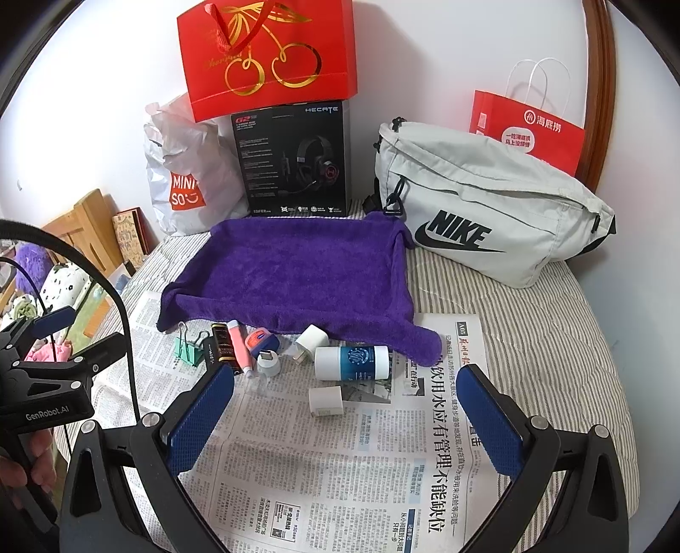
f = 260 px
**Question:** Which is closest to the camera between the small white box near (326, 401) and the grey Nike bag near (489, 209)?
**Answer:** small white box

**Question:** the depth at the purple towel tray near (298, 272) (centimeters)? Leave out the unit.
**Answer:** 39.2

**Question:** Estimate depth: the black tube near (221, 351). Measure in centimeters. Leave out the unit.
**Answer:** 28.1

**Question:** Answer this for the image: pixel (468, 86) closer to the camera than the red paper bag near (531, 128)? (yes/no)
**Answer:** No

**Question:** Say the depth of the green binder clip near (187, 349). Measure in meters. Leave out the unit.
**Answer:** 0.282

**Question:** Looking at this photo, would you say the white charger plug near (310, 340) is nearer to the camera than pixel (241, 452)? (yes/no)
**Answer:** No

